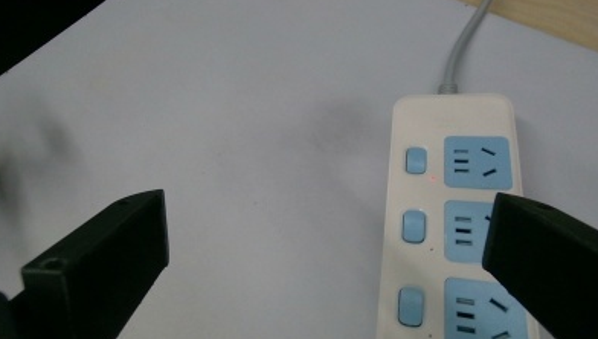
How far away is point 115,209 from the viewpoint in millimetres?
77

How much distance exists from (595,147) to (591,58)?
0.070 meters

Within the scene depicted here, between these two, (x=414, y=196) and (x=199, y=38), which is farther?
(x=199, y=38)

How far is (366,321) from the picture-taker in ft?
0.627

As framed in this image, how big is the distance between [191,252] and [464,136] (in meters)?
0.200

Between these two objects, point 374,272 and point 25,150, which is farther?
point 25,150

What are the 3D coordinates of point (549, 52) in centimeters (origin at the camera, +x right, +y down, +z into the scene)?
(18.0, -8.4, 24.2)

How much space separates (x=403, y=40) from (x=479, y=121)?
11.4 centimetres

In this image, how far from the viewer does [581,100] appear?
0.221m

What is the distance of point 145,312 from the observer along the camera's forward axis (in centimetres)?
22.9

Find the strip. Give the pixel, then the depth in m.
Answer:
(458, 228), 0.174 m

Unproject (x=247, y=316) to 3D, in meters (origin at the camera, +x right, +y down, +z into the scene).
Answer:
(-0.033, 0.095, 0.210)

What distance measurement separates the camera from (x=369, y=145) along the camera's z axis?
9.57 inches

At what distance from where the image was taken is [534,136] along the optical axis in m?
0.218

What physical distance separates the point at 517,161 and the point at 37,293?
21.3 centimetres

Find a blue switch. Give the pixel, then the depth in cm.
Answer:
(414, 225), 18.0 cm

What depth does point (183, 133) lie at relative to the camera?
0.298 metres

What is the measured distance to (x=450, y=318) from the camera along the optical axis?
156 mm

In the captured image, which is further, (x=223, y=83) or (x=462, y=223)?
(x=223, y=83)
